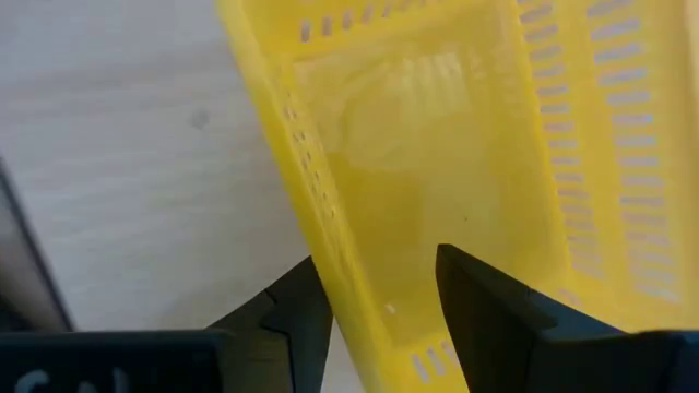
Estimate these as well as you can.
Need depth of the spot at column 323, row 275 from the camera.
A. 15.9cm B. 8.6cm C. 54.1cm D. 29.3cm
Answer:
B
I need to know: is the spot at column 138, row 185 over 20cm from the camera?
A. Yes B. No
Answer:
B
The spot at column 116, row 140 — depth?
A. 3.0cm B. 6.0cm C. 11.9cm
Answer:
C
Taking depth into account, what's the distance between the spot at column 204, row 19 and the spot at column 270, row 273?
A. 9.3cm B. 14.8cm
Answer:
A
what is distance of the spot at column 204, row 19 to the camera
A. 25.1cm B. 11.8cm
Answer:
B
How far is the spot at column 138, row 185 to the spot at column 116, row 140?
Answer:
1.6cm
